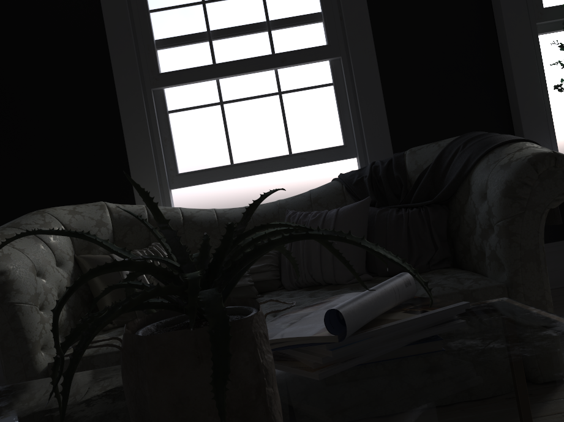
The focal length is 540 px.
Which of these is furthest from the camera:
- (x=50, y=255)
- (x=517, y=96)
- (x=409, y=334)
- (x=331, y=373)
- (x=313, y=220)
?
(x=517, y=96)

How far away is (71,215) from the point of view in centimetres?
301

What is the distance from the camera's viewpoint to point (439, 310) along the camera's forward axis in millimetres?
1011

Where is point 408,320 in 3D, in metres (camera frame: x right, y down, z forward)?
(0.23, 0.20, 0.98)

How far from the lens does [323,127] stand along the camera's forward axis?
155 inches

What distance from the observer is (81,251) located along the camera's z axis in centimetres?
296

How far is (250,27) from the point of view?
12.7ft

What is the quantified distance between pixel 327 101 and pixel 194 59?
995 millimetres

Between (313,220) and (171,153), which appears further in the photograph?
(171,153)

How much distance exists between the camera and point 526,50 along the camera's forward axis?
385 cm

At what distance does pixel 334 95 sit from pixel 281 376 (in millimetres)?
3142

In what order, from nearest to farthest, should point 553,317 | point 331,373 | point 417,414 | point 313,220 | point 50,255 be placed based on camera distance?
point 417,414
point 331,373
point 553,317
point 50,255
point 313,220

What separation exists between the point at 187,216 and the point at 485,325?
2399 mm

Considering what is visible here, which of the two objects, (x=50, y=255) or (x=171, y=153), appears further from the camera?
(x=171, y=153)

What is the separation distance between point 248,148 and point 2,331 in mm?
2127

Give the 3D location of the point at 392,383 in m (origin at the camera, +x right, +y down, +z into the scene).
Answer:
(0.18, 0.28, 0.89)

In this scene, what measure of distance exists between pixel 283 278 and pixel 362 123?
4.54 ft

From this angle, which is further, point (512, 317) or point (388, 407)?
point (512, 317)

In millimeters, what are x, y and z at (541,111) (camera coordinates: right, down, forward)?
(1828, -702, 3851)

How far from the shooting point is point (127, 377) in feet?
2.18

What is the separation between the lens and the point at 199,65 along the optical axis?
3.86m

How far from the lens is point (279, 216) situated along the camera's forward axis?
330 centimetres

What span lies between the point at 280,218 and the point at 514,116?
6.39 feet
